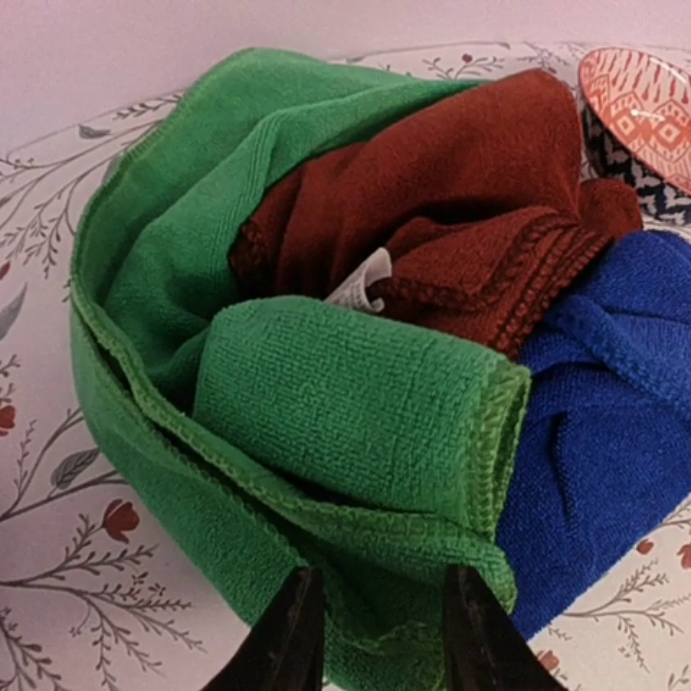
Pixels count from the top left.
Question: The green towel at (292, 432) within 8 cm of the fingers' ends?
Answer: yes

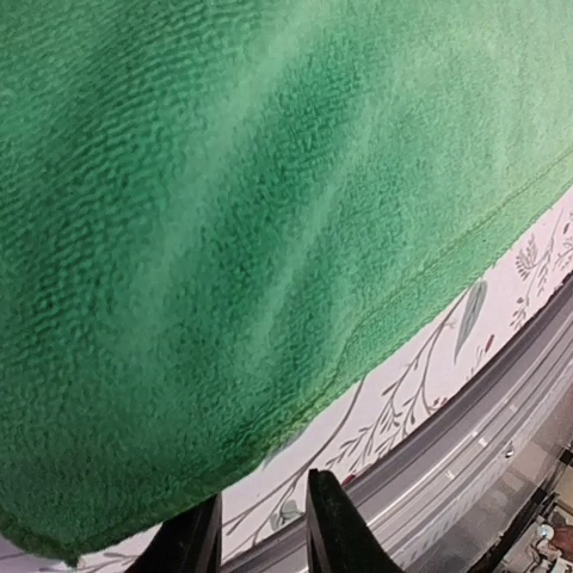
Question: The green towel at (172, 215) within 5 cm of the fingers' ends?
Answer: no

